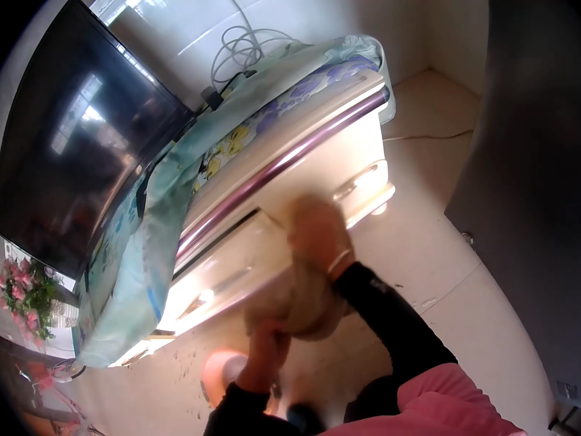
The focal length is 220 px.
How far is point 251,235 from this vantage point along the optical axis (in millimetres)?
496

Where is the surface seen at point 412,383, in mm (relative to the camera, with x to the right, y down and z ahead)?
(136, 192, 176)

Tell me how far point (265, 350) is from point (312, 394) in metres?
0.433

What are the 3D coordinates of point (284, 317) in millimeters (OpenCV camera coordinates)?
(-11, 143, 301)

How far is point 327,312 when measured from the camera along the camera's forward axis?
31.6 cm

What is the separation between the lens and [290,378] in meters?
0.568

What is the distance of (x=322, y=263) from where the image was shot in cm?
35.6

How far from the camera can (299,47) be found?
0.401 meters

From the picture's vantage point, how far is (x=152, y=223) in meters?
0.333

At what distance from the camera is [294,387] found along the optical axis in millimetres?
547

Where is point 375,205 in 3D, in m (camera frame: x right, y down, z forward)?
(0.226, -0.034, 0.567)

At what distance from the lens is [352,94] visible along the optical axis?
288 mm

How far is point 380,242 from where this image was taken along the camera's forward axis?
0.624 meters
